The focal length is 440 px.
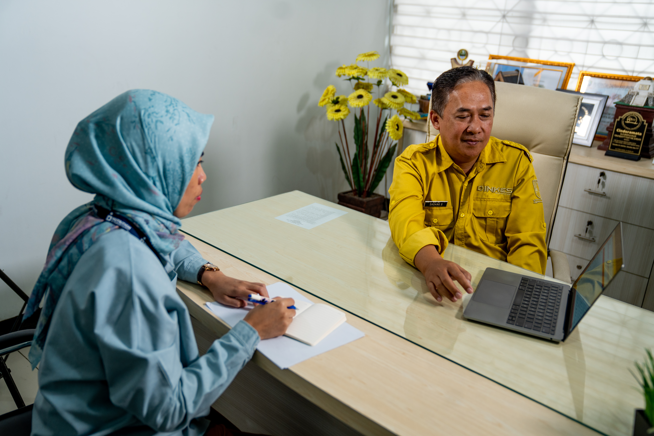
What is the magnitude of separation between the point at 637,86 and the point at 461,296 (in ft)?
6.77

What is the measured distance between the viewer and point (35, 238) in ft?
6.92

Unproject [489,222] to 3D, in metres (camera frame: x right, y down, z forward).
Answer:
(0.60, 0.02, 1.64)

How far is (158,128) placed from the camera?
83 cm

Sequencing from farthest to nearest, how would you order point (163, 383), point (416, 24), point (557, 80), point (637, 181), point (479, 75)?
point (416, 24) > point (557, 80) > point (637, 181) > point (479, 75) > point (163, 383)

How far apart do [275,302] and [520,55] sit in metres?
2.72

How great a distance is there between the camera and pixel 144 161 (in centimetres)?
83

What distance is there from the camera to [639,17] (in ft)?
8.27

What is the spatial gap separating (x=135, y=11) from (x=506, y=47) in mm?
2330

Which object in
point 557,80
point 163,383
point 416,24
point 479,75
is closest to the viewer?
point 163,383

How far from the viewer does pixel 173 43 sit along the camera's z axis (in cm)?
233

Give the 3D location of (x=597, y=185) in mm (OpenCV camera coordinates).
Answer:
(1442, -172, 2357)

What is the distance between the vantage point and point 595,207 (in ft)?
7.84

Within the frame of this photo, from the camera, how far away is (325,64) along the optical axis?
3.17 m

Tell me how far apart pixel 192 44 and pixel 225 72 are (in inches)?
10.1

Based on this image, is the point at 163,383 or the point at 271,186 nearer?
the point at 163,383

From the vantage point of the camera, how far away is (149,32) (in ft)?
7.32

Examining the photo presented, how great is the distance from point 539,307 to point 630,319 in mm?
244

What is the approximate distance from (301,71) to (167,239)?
2.38 meters

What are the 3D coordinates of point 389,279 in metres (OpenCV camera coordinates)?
(0.18, 0.18, 1.27)

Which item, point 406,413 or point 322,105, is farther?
point 322,105

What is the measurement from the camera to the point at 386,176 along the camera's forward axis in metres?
3.71

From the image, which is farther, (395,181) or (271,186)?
(271,186)
